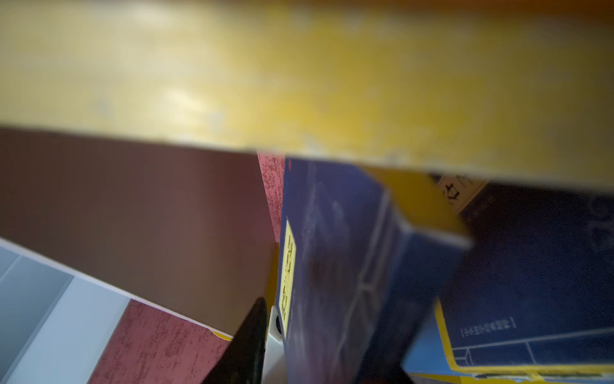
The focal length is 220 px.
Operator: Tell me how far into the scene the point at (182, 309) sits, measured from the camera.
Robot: About 169 mm from the camera.
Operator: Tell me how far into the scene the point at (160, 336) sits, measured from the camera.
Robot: About 717 mm from the camera.
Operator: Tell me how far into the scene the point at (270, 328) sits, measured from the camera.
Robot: About 219 mm from the camera.
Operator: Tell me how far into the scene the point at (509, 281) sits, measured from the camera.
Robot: About 124 mm from the camera.
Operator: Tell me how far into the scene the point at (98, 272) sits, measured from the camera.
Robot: About 98 mm from the camera.
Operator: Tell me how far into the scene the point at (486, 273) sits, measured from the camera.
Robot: About 139 mm from the camera.
